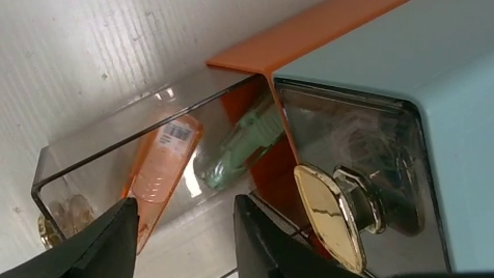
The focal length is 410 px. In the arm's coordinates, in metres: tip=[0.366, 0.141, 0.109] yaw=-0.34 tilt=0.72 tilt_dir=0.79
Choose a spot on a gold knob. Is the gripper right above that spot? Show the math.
Gold knob: at (327, 216)
Going straight down, the gripper lands at: (138, 155)
Error right in the image: about 0.038 m
Error up in the image: about 0.001 m
Image right, in the arm's axes = (cos(yaw), sin(yaw)) = (cos(-0.34), sin(-0.34)) = (0.943, -0.333)
Image up, in the arm's axes = (-sin(yaw), cos(yaw)) = (0.333, 0.943)
Move = error right * image right + error up * image up = 0.038 * (0.943, -0.333) + 0.001 * (0.333, 0.943) = (0.036, -0.012) m
Goal = tip + move = (0.366, 0.141) + (0.036, -0.012) = (0.402, 0.129) m
Length of the move = sqrt(0.036^2 + (-0.012)^2) = 0.038 m
Lined up (within 0.02 m)? 0.038 >= 0.02, so no
